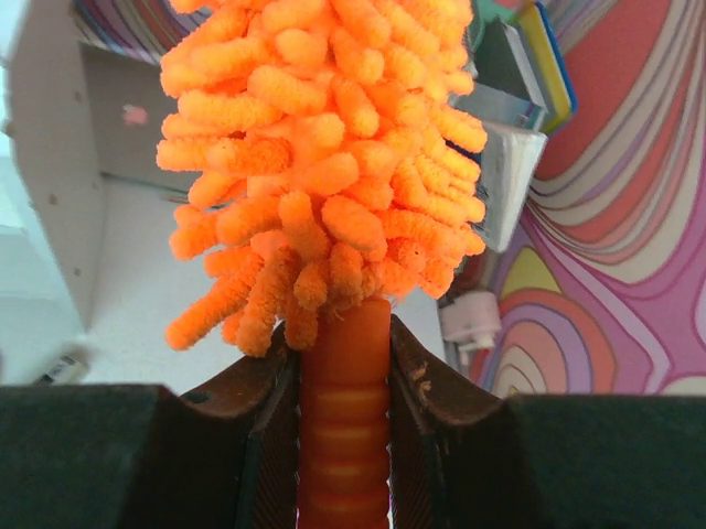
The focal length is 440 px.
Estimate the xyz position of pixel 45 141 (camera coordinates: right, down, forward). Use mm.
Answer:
(-191, -80, 270)

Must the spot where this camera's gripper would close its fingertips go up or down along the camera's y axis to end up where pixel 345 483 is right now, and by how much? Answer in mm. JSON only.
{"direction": "down", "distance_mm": 33}

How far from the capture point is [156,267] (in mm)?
550

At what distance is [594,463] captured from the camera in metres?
0.03

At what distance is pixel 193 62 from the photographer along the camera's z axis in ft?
0.32

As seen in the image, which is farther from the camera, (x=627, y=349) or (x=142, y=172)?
(x=142, y=172)

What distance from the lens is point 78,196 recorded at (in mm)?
377

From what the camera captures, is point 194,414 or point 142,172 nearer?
point 194,414

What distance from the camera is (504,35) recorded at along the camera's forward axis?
1.867ft

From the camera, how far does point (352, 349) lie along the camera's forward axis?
0.349 ft

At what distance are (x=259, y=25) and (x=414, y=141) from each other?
0.147ft

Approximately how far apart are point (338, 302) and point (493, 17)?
65.8cm

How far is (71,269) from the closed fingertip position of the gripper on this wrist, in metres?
0.33

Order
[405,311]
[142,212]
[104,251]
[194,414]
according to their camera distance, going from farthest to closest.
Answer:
[405,311], [142,212], [104,251], [194,414]

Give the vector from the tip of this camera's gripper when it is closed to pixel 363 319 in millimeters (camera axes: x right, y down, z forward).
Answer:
(4, -5, -42)

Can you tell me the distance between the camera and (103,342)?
493 millimetres

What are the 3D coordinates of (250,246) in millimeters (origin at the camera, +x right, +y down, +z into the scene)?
(-26, -6, 111)

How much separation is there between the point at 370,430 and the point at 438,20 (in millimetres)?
104

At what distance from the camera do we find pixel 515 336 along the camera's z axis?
0.63 m

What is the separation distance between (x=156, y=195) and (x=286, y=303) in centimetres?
55.8

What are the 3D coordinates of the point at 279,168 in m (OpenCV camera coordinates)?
(-0.017, -0.023, 0.100)

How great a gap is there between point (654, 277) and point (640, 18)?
300mm

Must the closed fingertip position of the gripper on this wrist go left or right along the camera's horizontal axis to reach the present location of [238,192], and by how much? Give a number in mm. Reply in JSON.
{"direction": "left", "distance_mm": 29}

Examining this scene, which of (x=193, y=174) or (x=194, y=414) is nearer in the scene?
(x=194, y=414)

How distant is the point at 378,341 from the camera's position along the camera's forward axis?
0.11m

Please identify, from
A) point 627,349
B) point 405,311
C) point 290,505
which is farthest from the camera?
point 405,311

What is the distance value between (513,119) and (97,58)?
1.933ft
